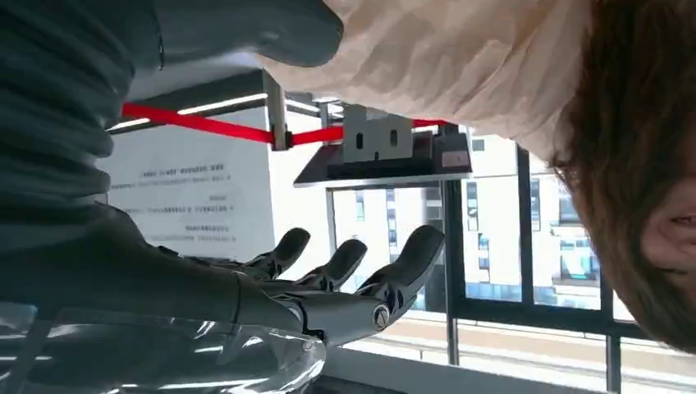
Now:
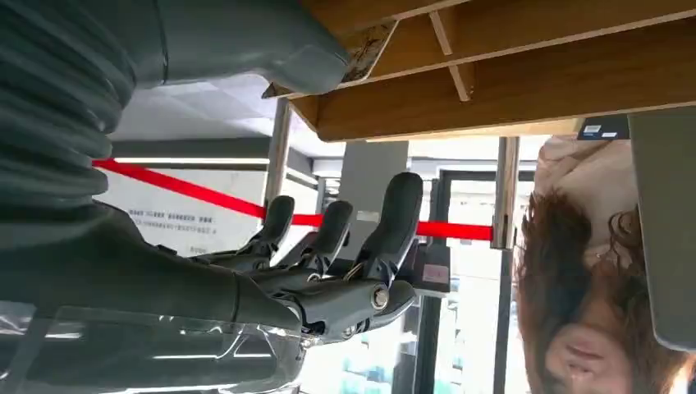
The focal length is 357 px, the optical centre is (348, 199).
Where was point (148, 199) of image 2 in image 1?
[160, 156]
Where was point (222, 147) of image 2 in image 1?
[216, 90]
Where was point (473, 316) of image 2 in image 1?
[496, 212]
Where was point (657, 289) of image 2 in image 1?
out of view
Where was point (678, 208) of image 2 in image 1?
out of view
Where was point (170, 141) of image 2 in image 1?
[163, 95]
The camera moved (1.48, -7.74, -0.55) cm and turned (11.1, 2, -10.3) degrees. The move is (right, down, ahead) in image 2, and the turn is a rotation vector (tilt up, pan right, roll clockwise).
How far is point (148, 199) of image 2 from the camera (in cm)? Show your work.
Match in image 1: (160, 156)
Lens distortion: small
With the camera's turn undone = (160, 156) rotated by (-11.1, -2, 10.3) degrees = (151, 191)
Parallax in y = 191 - 199 = -8 px, too small to triangulate
Depth by eye ~ 360.0 cm
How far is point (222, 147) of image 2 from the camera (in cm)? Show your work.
Match in image 1: (216, 90)
Lens distortion: small
With the camera's turn undone = (216, 90) rotated by (-11.1, -2, 10.3) degrees = (223, 139)
Parallax in y = 139 - 147 = -8 px, too small to triangulate
Depth by eye ~ 355.7 cm
